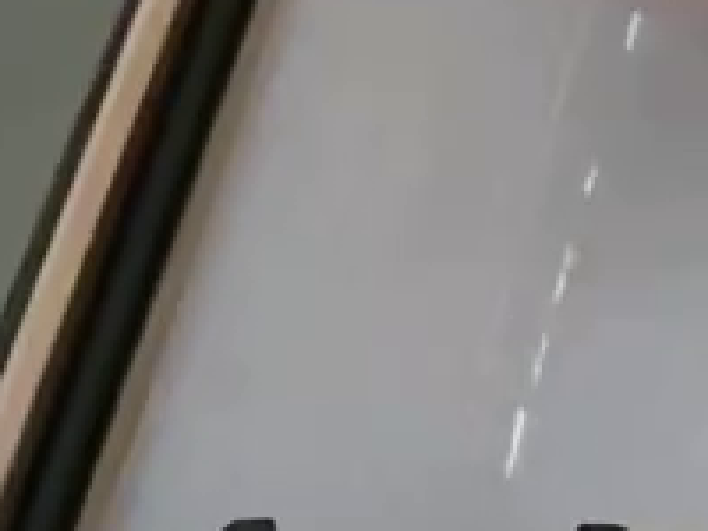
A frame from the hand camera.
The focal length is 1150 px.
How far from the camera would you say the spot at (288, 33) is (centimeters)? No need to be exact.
41 cm
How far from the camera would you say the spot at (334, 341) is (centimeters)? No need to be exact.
36 cm
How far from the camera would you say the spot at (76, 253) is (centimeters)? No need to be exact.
37 cm
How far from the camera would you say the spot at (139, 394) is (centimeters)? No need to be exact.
37 cm
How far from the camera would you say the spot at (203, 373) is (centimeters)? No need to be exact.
37 cm
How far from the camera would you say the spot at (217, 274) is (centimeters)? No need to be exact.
38 cm
